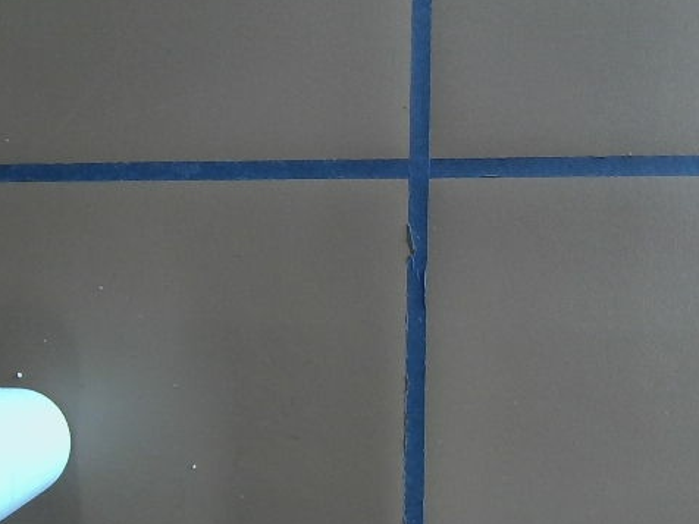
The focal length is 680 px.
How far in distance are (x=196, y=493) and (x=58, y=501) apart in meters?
0.08

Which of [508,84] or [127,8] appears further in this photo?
[127,8]

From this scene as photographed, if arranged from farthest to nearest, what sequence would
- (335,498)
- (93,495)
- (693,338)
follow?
(93,495)
(335,498)
(693,338)

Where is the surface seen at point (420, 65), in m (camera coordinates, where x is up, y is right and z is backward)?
(0.100, 0.036, -0.349)

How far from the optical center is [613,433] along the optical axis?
0.32 meters

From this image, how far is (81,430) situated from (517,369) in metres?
0.23

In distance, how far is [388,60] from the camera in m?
0.35

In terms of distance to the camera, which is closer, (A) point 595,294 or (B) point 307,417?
(A) point 595,294

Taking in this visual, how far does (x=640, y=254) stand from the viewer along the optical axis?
1.068ft

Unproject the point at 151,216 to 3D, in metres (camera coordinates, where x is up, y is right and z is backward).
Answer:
(0.024, -0.104, -0.370)

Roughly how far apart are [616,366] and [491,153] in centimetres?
12.3

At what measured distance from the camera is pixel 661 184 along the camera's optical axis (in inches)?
12.82

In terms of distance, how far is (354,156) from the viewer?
353mm

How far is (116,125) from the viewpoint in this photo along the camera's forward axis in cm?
37.6

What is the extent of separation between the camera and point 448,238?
342mm

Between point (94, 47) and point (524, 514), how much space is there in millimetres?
332

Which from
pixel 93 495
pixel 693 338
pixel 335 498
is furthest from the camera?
pixel 93 495

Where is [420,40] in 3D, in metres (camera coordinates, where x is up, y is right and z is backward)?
(0.113, 0.037, -0.350)

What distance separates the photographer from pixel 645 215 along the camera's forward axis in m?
0.33

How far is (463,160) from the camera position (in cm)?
34.3

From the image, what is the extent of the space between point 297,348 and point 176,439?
0.265 feet

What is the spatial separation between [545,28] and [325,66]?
113 millimetres

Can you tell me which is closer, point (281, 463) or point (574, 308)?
point (574, 308)
